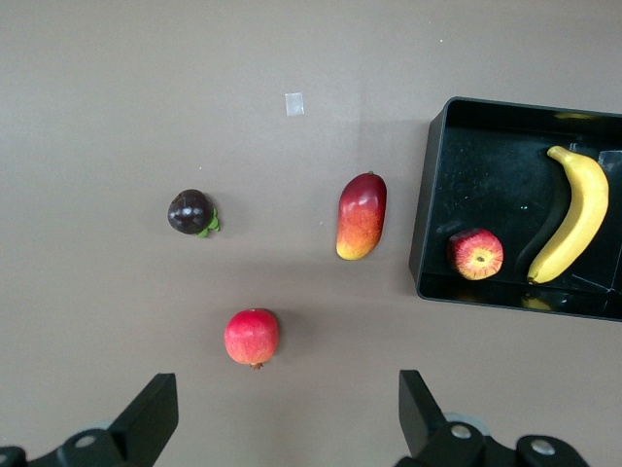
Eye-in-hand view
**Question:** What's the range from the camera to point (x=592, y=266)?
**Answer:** 0.548 m

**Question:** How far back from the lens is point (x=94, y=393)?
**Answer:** 0.619 m

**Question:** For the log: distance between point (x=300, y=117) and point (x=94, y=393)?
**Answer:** 0.556 m

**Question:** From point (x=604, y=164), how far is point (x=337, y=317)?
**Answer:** 0.438 m

